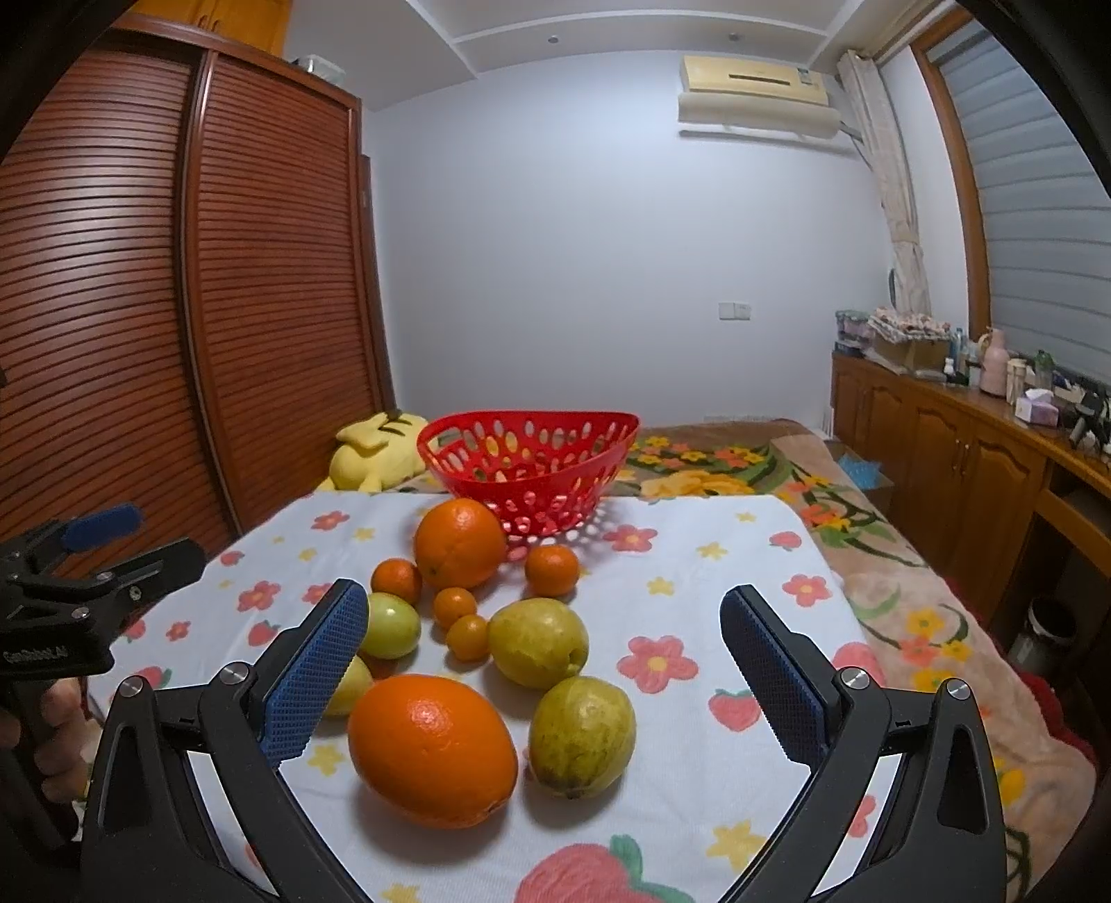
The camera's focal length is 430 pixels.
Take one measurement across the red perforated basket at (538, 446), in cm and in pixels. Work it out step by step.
Real size ≈ 16.9 cm
Edge pixels: (435, 474), (614, 476)
Size in the image = √((614 − 435)² + (476 − 474)²) = 179 px
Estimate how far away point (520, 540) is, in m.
0.439
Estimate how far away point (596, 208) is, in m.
1.899
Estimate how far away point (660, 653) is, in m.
0.272
